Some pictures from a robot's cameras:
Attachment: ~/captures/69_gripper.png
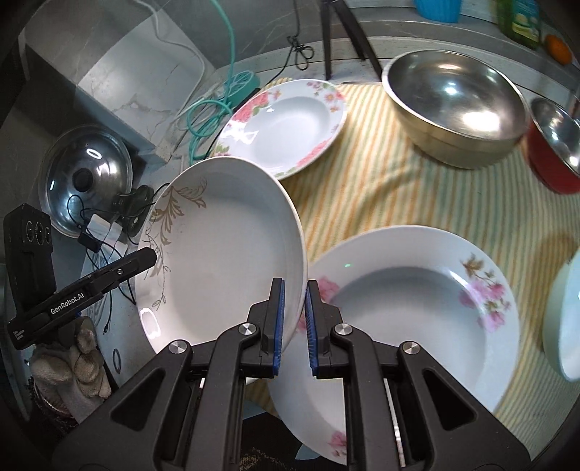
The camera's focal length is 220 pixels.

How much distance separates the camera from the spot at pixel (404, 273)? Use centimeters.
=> 14.7cm
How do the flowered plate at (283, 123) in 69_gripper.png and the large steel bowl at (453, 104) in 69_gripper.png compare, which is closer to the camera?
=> The large steel bowl
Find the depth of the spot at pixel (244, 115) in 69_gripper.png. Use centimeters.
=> 29.2cm
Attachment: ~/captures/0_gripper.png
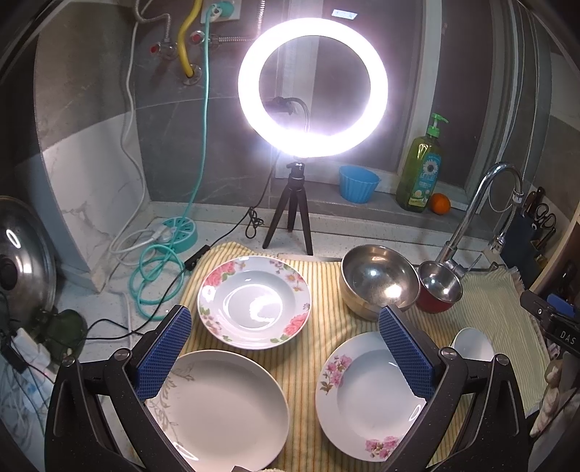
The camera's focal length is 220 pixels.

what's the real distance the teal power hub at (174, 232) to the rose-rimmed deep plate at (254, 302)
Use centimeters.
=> 26.7cm
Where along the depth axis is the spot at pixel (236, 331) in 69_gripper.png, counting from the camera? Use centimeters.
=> 7.6cm
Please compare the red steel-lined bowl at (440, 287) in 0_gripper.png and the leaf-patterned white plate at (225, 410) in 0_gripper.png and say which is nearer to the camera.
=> The leaf-patterned white plate
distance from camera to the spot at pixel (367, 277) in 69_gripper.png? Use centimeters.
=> 15.7cm
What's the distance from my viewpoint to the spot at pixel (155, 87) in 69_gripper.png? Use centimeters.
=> 38.0cm
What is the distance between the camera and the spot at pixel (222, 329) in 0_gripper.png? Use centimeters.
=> 29.5cm
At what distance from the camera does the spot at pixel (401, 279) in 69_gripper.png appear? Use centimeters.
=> 14.9cm
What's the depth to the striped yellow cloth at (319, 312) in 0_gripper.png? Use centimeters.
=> 35.3cm
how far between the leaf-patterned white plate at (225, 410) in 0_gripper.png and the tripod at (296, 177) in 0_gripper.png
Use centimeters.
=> 40.4cm
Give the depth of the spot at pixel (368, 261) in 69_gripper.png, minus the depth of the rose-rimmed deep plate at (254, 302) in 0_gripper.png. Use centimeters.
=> -20.0cm
